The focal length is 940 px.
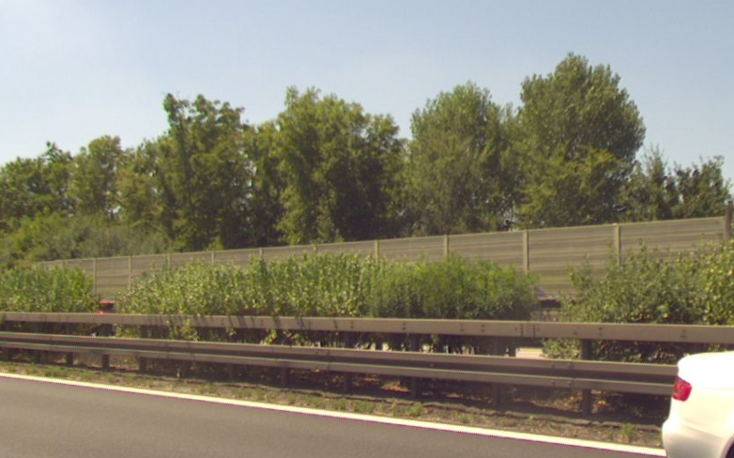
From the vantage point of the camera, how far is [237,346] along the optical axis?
14.5m

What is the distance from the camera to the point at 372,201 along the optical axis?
1928 inches

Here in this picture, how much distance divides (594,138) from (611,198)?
8.37m

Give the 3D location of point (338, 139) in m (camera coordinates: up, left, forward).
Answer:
(4.59, 1.45, 50.07)

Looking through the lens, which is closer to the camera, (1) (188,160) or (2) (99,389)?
(2) (99,389)

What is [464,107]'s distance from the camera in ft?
173

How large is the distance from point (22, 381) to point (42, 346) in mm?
1710

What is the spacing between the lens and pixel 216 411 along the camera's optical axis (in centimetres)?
1241

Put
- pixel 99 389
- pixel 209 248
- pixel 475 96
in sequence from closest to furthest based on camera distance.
1. pixel 99 389
2. pixel 475 96
3. pixel 209 248

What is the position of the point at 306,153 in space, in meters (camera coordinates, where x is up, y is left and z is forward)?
(3.98, 3.23, 51.55)

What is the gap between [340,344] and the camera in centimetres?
1421

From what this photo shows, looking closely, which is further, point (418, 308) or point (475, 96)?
point (475, 96)

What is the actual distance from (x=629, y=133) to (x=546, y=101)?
15.3 feet

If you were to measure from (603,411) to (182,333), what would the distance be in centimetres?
1026

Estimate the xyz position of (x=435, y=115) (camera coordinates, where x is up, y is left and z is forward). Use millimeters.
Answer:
(6005, -3789, 51696)

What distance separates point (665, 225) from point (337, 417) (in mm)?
22805

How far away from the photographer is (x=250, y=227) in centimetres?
6069

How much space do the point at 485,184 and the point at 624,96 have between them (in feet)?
28.4

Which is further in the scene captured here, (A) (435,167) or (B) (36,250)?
(B) (36,250)

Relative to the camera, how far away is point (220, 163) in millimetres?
59482

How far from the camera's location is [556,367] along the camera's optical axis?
6.64 meters

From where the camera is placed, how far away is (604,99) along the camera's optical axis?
47970mm

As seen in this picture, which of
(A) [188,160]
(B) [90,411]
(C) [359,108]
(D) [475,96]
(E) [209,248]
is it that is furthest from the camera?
(A) [188,160]
